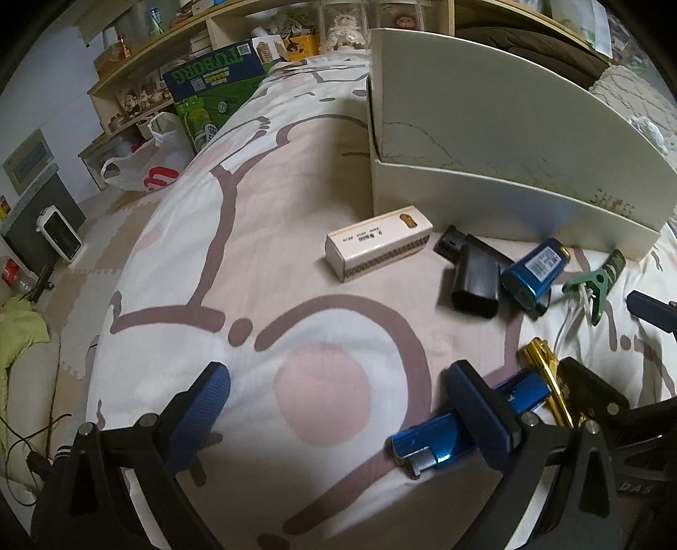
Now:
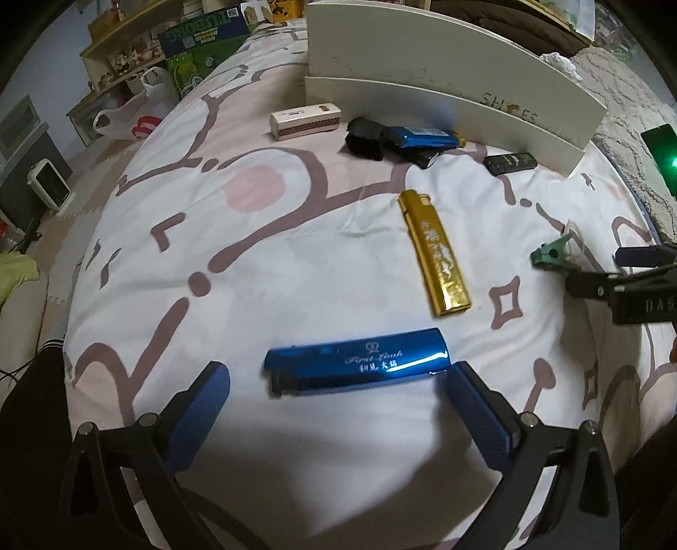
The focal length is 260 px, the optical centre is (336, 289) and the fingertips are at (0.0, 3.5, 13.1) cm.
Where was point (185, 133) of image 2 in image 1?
[193, 240]
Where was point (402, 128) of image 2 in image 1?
[525, 270]
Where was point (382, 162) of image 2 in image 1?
[494, 322]
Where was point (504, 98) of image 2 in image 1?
[612, 193]
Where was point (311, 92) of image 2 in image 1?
[384, 189]
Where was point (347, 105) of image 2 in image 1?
[434, 208]
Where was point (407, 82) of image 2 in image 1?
[521, 178]
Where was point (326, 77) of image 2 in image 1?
[409, 165]
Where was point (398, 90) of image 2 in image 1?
[506, 189]
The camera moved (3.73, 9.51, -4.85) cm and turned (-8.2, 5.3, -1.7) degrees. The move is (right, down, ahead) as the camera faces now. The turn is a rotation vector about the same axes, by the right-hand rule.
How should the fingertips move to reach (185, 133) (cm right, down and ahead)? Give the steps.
In image 1: (193, 240)
Lens distortion: too large to triangulate
Depth: about 19.0 cm
Right of the camera: about -14.8 cm
Down from the camera: about -15.3 cm
From the fingertips = (right, down, depth) - fingertips = (-14.8, -15.3, 19.0) - (0.0, 3.5, 13.1) = (-14.8, -18.8, 5.9) cm
Between the fingers? no
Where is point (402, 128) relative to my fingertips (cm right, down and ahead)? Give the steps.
In image 1: (525, 270)
Lens distortion: too large to triangulate
Depth: about 16.1 cm
Right of the camera: about 4.9 cm
Down from the camera: about -11.9 cm
From the fingertips = (right, down, depth) - fingertips = (4.9, -11.9, 16.1) - (0.0, 3.5, 13.1) = (4.9, -15.4, 3.0) cm
Between the fingers? no
